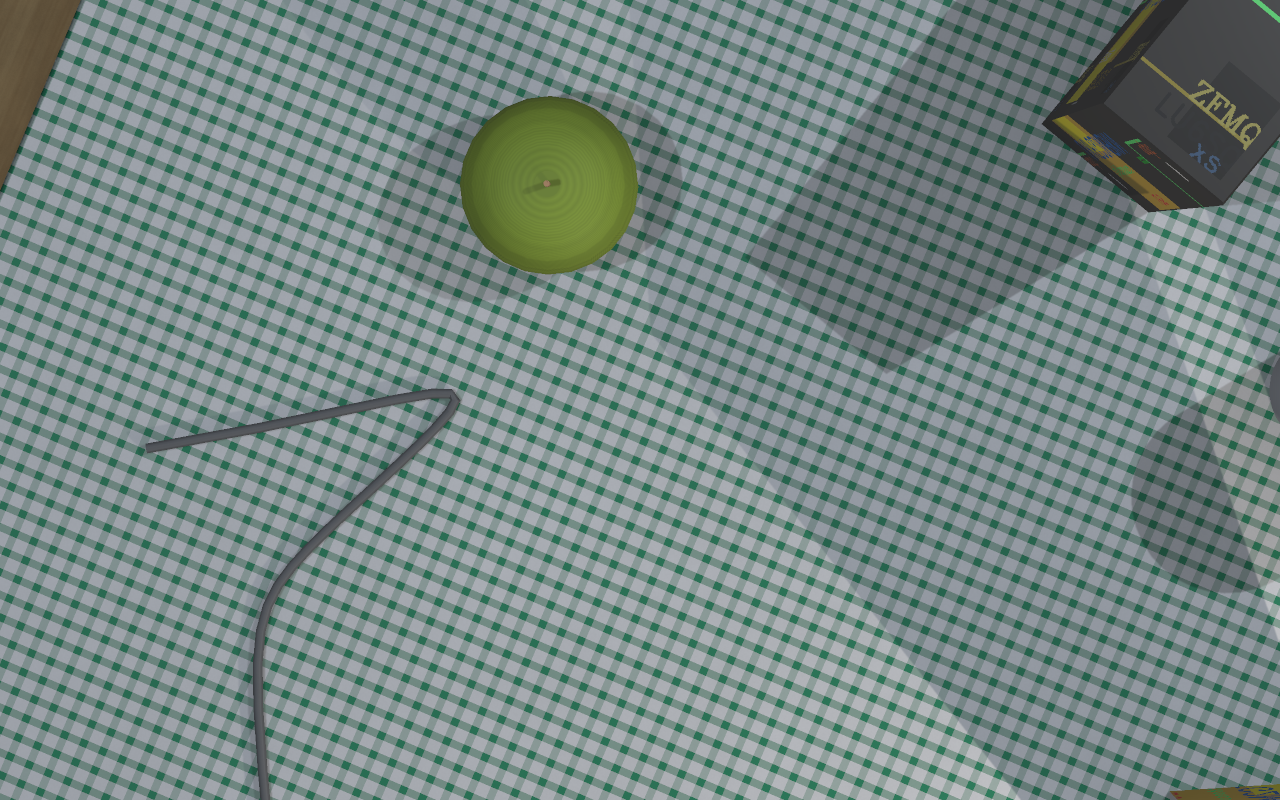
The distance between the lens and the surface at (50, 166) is 5.2 ft.
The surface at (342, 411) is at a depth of 5.2 ft.
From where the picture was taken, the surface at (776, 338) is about 5.2 ft away.
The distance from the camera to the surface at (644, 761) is 5.2 ft.
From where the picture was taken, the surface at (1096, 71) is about 5.0 ft away.
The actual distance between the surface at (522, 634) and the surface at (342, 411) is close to 0.4 ft.
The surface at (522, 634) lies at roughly 5.2 ft from the camera.
